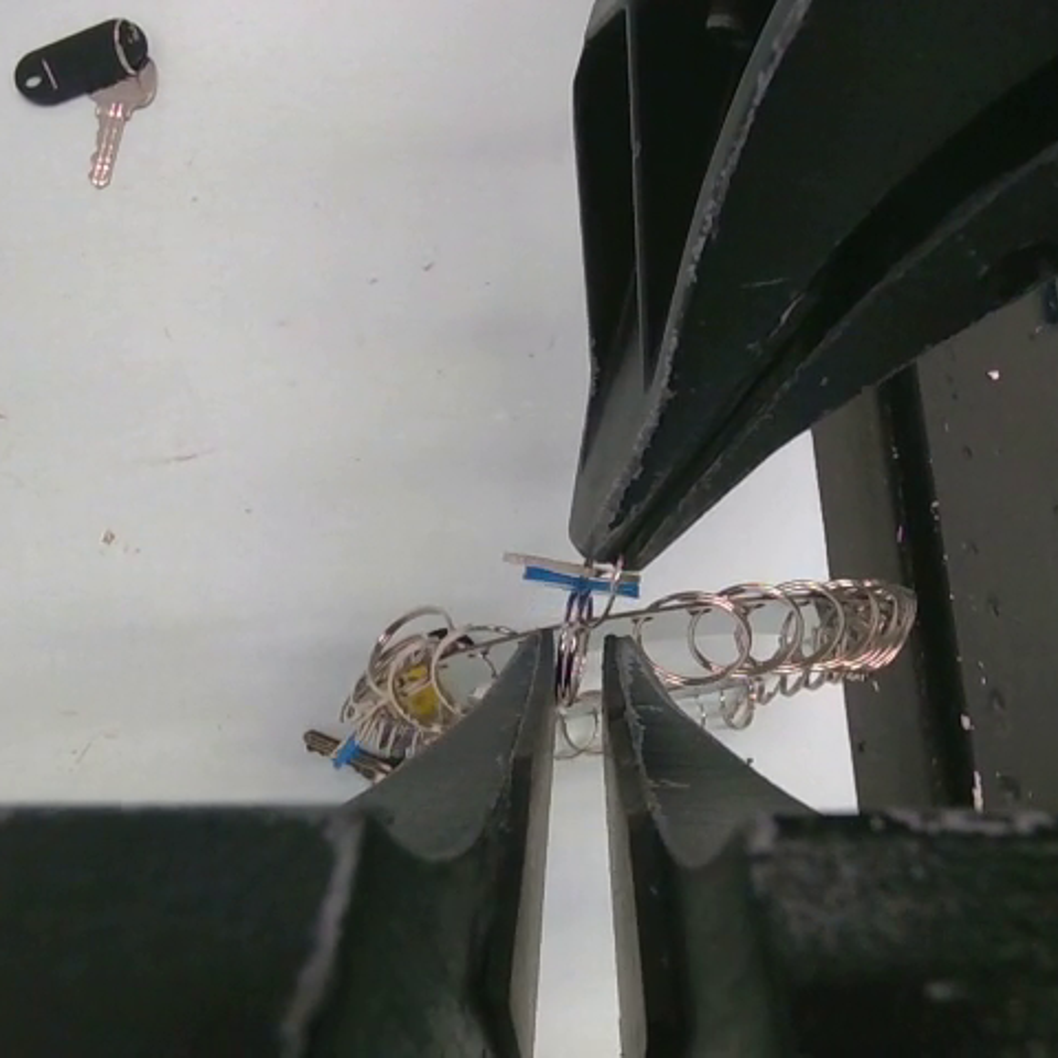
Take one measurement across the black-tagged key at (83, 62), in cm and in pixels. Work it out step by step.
Actual size ≈ 5.0 cm
Edge pixels: (18, 90), (147, 37)
Apparent size = sqrt((147 - 18)^2 + (90 - 37)^2) = 139 px
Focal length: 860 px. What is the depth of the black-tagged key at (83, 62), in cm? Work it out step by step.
Distance from the camera = focal length * actual size / apparent size = 860 * 5.0 / 139 = 30.9 cm
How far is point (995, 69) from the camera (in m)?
0.066
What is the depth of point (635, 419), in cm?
11.8
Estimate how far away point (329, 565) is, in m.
0.294
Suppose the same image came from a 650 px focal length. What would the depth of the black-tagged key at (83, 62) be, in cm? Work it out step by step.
Distance from the camera = focal length * actual size / apparent size = 650 * 5.0 / 139 = 23.4 cm
